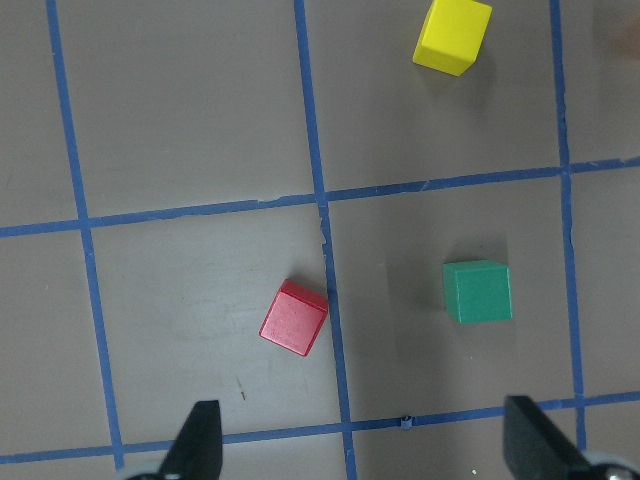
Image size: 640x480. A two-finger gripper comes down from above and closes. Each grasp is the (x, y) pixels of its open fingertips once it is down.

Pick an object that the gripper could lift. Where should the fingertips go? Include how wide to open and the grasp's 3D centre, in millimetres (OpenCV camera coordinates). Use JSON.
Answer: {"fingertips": [[262, 298], [328, 330]], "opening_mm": 71, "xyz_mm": [-26, 71, 450]}

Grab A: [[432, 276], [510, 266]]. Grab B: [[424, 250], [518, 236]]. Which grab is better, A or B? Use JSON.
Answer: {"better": "A", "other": "misses"}

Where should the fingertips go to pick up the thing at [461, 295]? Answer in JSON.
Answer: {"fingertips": [[426, 294], [519, 288]]}

